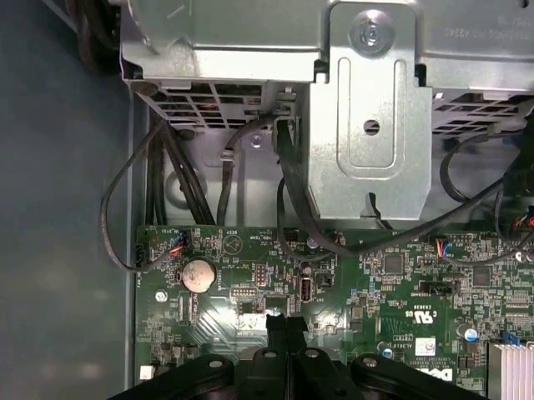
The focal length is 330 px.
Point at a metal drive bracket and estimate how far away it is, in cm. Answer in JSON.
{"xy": [370, 128], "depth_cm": 12.9}
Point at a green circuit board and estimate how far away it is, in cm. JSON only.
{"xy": [397, 303], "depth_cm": 21.3}
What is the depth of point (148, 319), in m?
0.21
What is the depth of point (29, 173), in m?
0.12
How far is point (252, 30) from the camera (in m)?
0.13
